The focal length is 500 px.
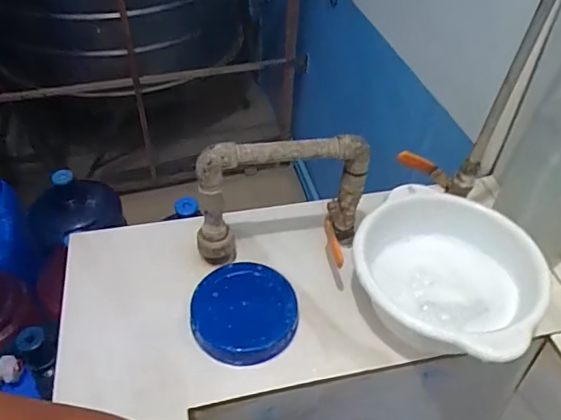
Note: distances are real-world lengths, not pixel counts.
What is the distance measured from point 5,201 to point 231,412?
1.16 meters

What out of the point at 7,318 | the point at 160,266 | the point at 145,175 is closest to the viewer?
the point at 160,266

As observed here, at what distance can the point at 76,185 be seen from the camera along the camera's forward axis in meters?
1.41

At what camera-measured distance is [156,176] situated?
2.06m

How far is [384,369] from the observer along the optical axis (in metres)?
0.54

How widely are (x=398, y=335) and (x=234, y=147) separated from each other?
0.28 metres

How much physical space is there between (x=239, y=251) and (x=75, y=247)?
215 mm

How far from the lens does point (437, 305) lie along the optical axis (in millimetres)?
574

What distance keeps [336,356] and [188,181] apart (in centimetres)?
157.8

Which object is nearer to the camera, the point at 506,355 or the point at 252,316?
the point at 506,355

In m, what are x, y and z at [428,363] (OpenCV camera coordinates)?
(0.165, 0.172, 0.552)

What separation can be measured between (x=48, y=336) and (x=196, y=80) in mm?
1144

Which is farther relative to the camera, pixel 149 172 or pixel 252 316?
pixel 149 172

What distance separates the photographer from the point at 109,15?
5.290ft

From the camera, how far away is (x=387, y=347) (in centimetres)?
55.0

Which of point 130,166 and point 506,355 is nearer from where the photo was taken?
point 506,355

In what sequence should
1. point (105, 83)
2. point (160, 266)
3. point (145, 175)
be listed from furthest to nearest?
point (145, 175)
point (105, 83)
point (160, 266)

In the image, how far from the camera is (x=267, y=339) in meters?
0.52

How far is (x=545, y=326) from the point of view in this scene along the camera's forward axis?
571 mm

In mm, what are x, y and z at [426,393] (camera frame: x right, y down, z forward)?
(174, 219, 590)

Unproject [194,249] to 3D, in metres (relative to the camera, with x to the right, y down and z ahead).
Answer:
(-0.109, 0.050, 0.630)

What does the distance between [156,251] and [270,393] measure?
23.9 centimetres

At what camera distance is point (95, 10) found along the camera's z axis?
1.62 metres
